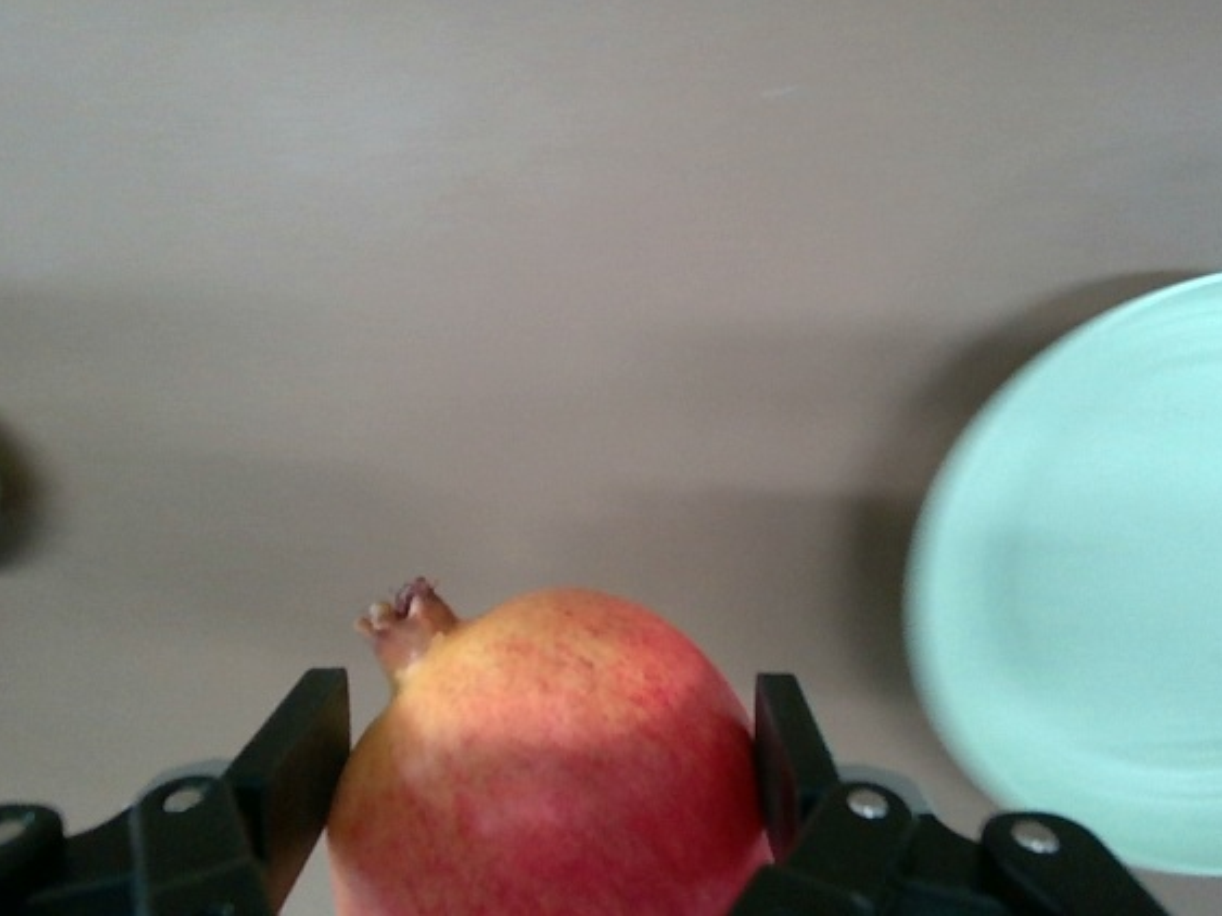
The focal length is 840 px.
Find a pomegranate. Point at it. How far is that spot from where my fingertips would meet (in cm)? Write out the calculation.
Where the fingertips would meet: pixel (558, 704), depth: about 16.4 cm
Pomegranate: pixel (552, 762), depth: about 12.0 cm
Ahead = object depth - fingertip depth = 12.0 - 16.4 = -4.4 cm
Right of the fingertips: about 0.2 cm
Down from the fingertips: about -0.7 cm
Straight-line distance = sqrt(ahead^2 + right^2 + down^2) = sqrt((-4.4)^2 + 0.2^2 + (-0.7)^2) = 4.5 cm
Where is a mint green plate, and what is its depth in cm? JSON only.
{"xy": [1108, 580], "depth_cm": 31.3}
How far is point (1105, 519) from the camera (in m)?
0.309
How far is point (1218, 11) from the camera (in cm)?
27.8
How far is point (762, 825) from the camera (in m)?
0.136
